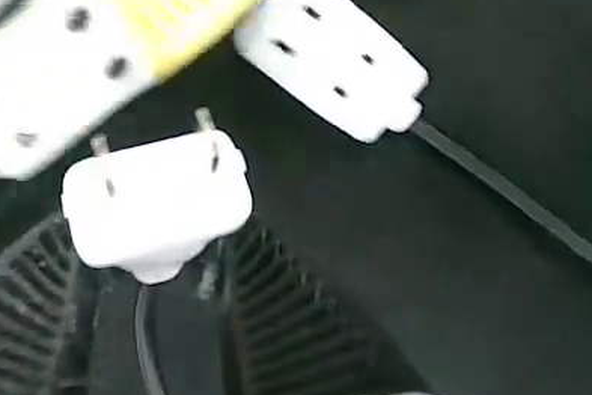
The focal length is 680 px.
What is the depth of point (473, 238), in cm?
21.9
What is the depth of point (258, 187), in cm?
21.4
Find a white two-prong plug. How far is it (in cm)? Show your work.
Position in the image: (143, 207)
Edges: (70, 225), (246, 179)
Size in pixels = √((246 − 70)² + (225 − 179)²) = 182 px
Physical size ≈ 2.9 cm
Depth = focal length × physical size / size in pixels = 680 × 2.9 / 182 = 10.8 cm
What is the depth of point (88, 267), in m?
0.109
